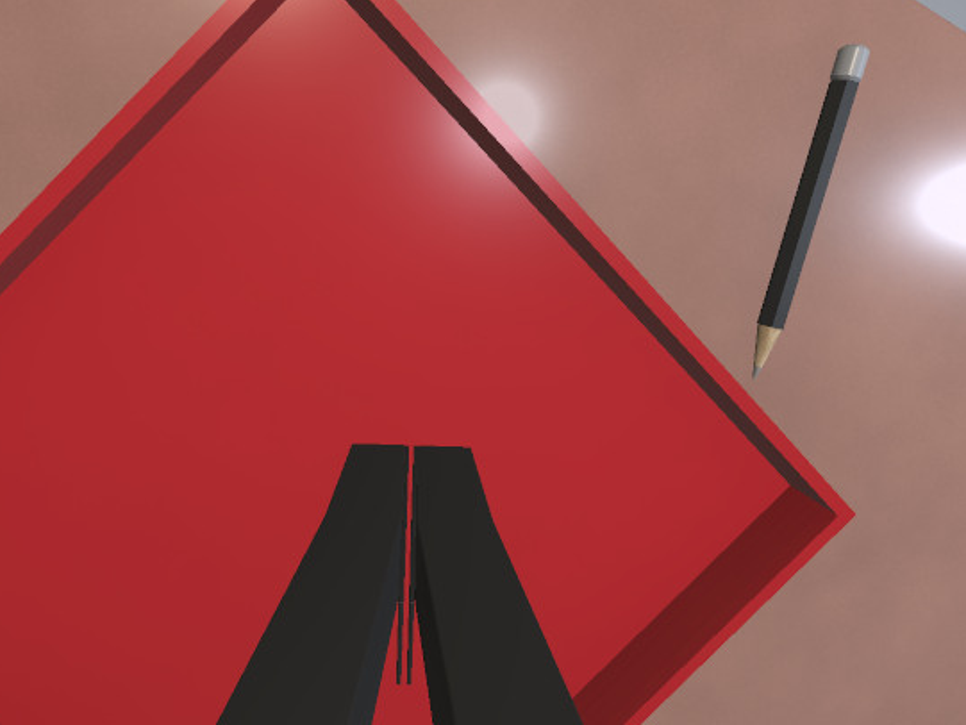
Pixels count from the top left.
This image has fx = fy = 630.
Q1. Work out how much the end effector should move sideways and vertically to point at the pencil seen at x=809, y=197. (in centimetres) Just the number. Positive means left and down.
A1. -10.4, -3.8

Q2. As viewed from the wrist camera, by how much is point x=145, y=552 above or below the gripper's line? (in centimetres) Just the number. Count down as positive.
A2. +4.6

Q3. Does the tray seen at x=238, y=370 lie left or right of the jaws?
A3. left

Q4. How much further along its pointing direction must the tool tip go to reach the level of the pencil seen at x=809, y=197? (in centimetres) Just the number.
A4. 7.0

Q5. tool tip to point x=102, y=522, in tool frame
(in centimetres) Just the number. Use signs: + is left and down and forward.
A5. +7.8, +3.7, +3.1

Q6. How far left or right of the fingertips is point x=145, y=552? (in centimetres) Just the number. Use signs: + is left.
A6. +6.8

